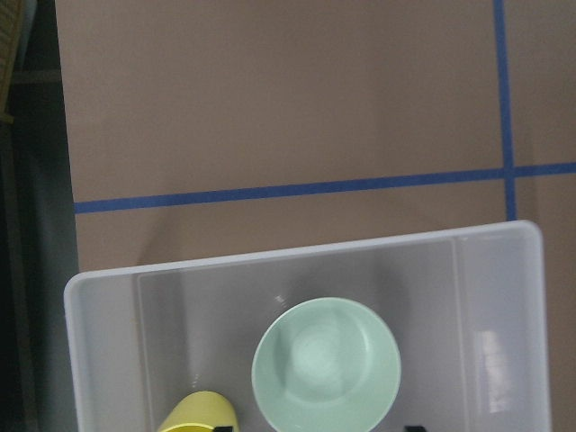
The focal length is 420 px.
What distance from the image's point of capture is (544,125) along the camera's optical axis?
0.429 metres

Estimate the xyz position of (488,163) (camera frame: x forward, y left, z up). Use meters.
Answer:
(0.426, -0.203, 0.056)

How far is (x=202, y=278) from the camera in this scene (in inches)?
16.13

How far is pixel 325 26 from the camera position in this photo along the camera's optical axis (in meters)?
0.423

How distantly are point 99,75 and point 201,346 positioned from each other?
284mm

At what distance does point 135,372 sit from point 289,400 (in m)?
0.151

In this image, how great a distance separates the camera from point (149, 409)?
404 mm

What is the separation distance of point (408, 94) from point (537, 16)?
16.2 centimetres

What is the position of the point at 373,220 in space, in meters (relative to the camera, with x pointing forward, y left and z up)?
(0.419, -0.086, -0.002)

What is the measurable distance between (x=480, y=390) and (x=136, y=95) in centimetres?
45.0

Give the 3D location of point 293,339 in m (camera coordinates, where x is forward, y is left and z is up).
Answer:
(0.406, -0.005, -0.118)

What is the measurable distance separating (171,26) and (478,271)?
39.3cm

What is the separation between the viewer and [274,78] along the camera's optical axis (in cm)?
41.9

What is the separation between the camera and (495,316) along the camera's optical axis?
1.379ft

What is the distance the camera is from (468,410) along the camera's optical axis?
416mm

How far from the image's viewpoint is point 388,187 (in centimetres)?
42.1

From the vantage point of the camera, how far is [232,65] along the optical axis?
0.418 m

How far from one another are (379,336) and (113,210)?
11.05 inches
